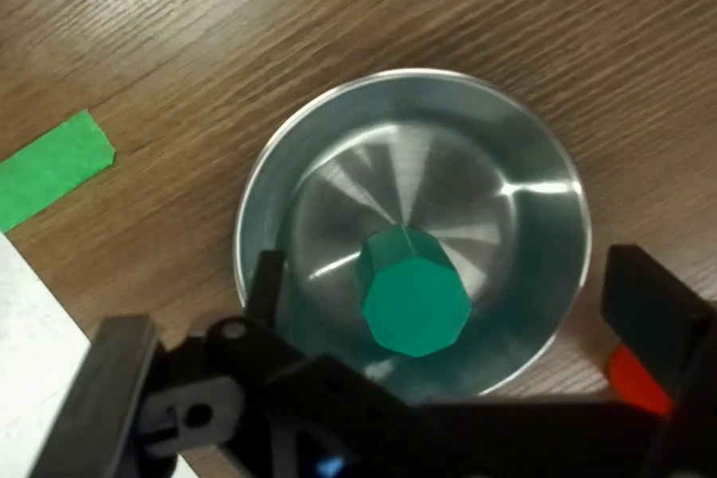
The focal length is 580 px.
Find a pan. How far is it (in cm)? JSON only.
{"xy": [391, 158], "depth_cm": 23.2}
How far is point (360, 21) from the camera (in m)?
0.222
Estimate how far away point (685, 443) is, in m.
0.076
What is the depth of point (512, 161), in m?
0.224
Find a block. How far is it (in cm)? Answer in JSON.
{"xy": [416, 308], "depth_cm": 19.5}
